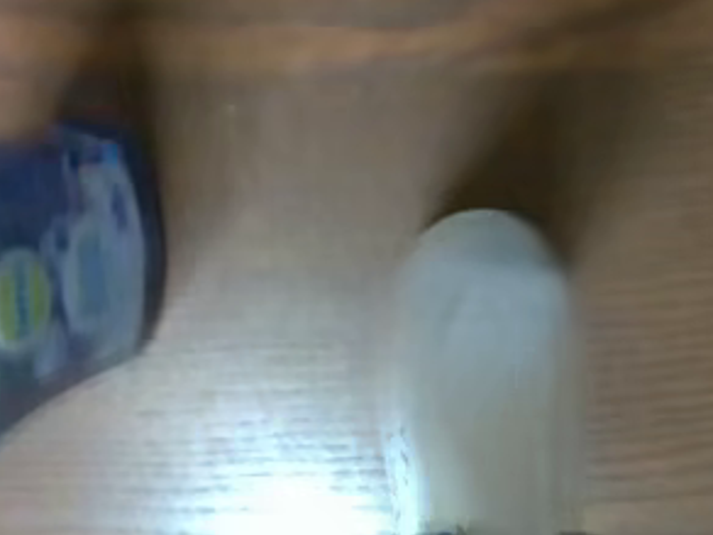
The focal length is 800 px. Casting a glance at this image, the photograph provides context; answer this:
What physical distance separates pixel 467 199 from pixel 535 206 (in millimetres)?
23

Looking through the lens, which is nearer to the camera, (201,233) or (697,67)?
(697,67)

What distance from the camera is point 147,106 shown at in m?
0.27

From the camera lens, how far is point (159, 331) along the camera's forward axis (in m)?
0.28

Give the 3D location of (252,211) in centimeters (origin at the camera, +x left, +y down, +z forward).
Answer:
(3.2, -1.8, 27.0)

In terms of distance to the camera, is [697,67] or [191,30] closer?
[697,67]

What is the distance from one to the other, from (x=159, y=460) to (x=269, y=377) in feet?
0.16

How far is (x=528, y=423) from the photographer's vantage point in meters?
0.27

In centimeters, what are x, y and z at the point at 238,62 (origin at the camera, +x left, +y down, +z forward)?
(3.6, -6.4, 26.4)

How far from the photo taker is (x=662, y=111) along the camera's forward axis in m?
0.24

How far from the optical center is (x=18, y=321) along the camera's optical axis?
194mm

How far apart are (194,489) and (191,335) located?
2.19 inches

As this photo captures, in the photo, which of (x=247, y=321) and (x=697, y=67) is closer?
(x=697, y=67)

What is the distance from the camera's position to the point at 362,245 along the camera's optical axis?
26.6 cm

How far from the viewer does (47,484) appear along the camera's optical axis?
0.973 feet

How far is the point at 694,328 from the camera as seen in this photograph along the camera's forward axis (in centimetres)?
25.3

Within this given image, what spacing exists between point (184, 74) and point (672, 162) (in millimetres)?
159

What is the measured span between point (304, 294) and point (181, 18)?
0.309 ft

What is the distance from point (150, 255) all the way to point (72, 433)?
0.08 m

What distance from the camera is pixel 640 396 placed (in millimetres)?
259

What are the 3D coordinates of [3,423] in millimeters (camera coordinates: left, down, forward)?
(81, 37, 200)
